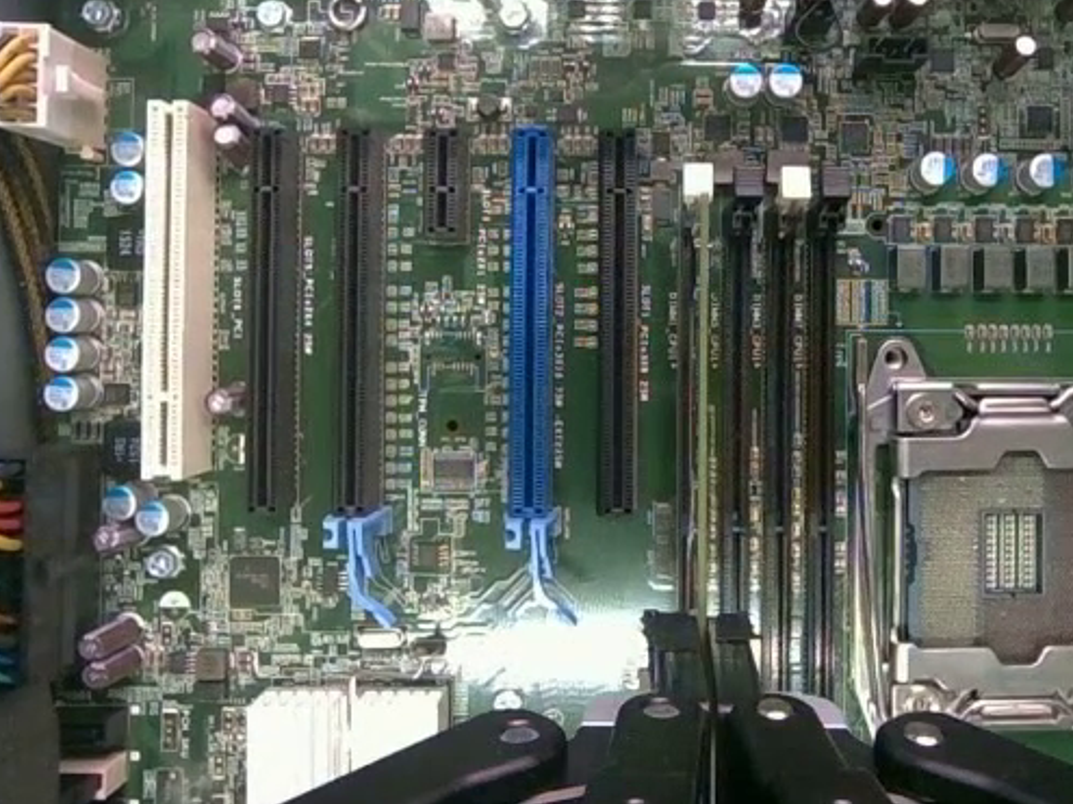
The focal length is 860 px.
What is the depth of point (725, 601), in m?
0.204
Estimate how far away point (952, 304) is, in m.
0.208
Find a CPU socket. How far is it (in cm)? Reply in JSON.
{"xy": [1019, 542], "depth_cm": 20.5}
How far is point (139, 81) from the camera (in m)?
0.205
